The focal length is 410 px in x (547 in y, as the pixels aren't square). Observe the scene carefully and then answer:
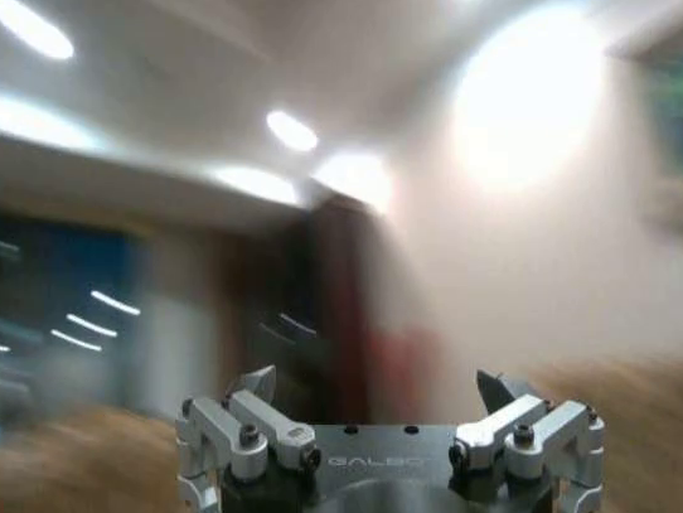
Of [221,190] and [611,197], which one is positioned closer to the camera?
[611,197]

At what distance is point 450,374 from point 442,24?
61.10 inches

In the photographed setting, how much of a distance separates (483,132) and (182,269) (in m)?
2.71

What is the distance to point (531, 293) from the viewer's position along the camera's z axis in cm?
214.8

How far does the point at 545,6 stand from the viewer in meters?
2.13

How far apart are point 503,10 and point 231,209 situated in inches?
90.29

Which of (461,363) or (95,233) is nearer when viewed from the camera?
(461,363)

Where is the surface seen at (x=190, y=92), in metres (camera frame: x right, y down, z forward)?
(-0.948, -0.774, 2.574)

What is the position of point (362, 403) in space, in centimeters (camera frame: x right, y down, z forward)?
(13.6, 72.5, 269.9)

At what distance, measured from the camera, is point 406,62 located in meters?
2.55

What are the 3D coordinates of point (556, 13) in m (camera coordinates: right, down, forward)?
(1.130, -0.960, 2.099)

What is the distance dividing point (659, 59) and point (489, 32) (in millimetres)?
877

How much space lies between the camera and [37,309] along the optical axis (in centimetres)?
293.6

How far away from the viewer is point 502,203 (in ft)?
7.53

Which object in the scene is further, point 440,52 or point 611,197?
point 440,52

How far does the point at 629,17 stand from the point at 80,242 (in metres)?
3.65

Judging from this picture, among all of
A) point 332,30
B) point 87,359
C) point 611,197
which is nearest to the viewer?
point 611,197

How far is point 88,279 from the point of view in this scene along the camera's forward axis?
309.6 centimetres

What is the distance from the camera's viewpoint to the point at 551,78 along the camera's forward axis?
83.45 inches

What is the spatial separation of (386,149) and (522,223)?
44.72 inches

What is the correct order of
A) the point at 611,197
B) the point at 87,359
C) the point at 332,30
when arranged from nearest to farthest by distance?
the point at 611,197 → the point at 332,30 → the point at 87,359

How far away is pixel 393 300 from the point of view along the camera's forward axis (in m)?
2.88

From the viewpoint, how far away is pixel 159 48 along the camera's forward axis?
7.368 feet
